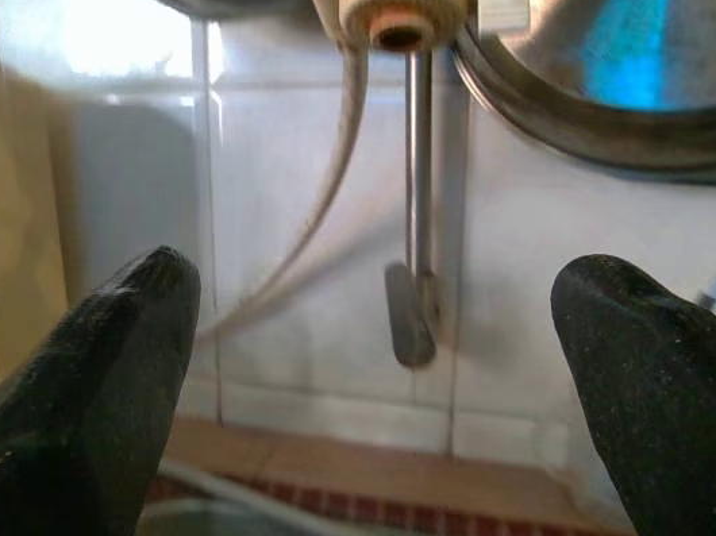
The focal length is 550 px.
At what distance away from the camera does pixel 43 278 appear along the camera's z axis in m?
0.398

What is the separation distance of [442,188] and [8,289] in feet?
1.013

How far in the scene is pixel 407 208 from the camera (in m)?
0.367

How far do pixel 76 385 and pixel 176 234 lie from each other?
0.394 metres

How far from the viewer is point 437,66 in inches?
14.33

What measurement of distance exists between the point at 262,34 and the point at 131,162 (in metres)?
0.147

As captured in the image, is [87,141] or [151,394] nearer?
[151,394]

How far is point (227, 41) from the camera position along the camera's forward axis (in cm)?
39.6

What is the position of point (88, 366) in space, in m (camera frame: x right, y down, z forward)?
(-0.031, 0.011, 0.062)

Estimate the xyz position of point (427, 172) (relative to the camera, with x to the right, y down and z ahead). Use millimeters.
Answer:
(45, -63, 358)

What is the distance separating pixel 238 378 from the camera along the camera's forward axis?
45.2 cm

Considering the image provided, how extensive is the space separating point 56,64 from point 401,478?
42.3 cm

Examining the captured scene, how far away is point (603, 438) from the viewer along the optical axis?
0.089m

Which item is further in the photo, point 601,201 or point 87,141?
point 87,141

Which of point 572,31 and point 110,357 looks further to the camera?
point 572,31

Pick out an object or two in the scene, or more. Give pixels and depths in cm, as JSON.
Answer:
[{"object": "wall tap", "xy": [414, 201], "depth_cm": 36.2}]

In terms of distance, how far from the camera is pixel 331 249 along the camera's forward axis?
1.346 feet

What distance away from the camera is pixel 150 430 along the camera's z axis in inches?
2.97
